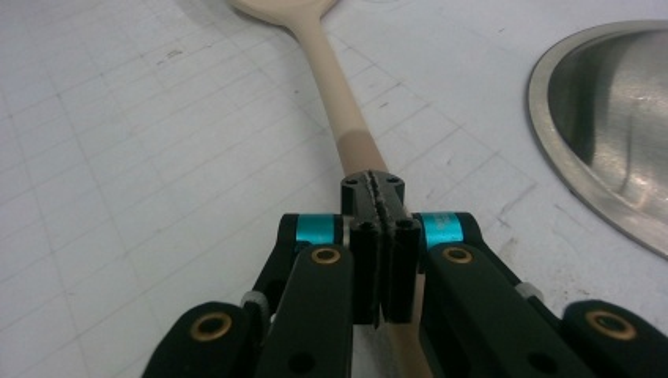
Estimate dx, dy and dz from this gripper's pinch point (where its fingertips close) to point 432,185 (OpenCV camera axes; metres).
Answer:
(0.031, -0.008, 0.025)

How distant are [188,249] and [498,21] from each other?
0.656 feet

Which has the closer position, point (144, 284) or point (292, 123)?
point (144, 284)

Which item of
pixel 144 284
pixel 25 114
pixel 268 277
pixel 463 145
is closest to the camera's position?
pixel 268 277

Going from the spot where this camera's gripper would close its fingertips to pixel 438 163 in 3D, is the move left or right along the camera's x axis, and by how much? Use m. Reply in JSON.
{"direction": "right", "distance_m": 0.035}

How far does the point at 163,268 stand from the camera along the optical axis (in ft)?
0.415

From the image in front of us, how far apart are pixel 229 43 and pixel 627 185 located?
20.4cm

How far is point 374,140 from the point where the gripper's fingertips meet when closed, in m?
0.043

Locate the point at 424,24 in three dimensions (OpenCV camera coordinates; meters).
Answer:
(0.052, -0.094, 0.196)

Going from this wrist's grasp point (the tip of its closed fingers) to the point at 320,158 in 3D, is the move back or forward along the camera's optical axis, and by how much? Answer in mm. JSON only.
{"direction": "forward", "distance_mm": 37}

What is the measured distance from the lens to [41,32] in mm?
221

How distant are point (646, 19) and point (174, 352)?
0.261m

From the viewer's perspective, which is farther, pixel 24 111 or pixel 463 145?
pixel 24 111

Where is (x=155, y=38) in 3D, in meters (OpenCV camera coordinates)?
(-0.109, -0.091, 0.207)

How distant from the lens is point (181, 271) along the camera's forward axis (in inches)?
4.94

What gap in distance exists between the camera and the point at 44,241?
13.7cm

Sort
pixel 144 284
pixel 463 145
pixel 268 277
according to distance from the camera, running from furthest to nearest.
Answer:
pixel 463 145
pixel 144 284
pixel 268 277

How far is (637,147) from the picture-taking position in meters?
0.137

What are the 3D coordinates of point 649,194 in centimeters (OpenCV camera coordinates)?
(11.7, 0.2, 12.6)

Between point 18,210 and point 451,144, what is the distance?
0.619ft

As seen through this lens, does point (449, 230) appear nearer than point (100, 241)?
Yes

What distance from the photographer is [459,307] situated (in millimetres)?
55

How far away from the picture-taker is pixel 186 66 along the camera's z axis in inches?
7.47

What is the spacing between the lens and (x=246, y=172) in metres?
0.148

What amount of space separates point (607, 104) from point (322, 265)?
6.21 inches

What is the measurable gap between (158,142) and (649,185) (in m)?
0.205

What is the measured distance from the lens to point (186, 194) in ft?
0.471
